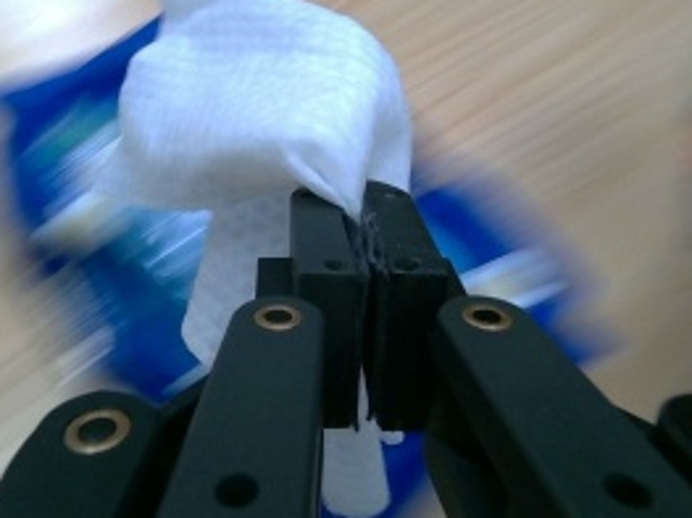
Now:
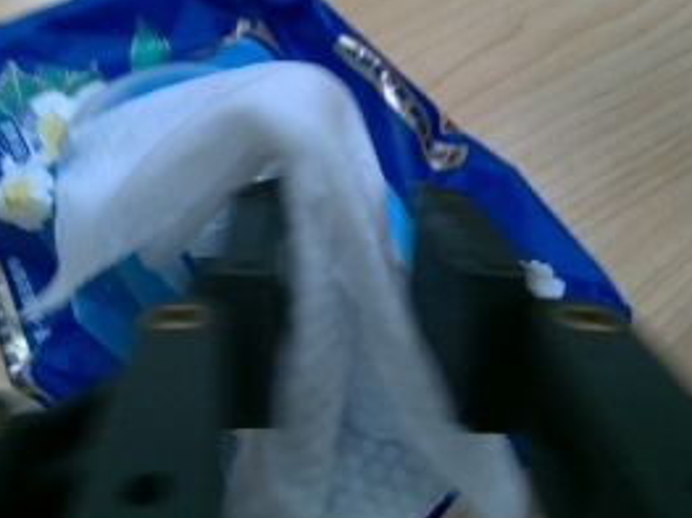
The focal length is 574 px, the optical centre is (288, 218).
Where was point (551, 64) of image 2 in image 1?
[496, 111]
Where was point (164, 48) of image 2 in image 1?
hidden
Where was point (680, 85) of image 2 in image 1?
[594, 129]
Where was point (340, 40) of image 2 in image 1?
hidden
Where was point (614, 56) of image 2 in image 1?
[544, 106]
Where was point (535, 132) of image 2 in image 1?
[488, 165]
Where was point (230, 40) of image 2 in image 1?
hidden
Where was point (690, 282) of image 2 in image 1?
[610, 279]
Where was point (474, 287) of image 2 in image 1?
on the gripper
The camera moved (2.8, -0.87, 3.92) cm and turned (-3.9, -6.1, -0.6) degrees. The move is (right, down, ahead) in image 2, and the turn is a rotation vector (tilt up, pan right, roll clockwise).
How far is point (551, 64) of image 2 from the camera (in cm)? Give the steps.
Same point in image 1: (496, 111)
Lens distortion: small
Without the rotation = (496, 111) rotated by (3.9, 6.1, 0.6) degrees = (574, 67)
Disparity in x = 574 - 551 = 23 px
Pixels from centre = 574 - 288 = 286 px
Depth = (focal length × move right - pixels from centre × move ahead) / disparity = (574 × 2.8 - 286 × 3.92) / 23 = (1607.2 - 1121.12) / 23 = 486.08 / 23 = 21.1 cm
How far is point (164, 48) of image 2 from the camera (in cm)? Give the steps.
Same point in image 1: hidden, so can't triangulate
Depth ≈ 20.1 cm
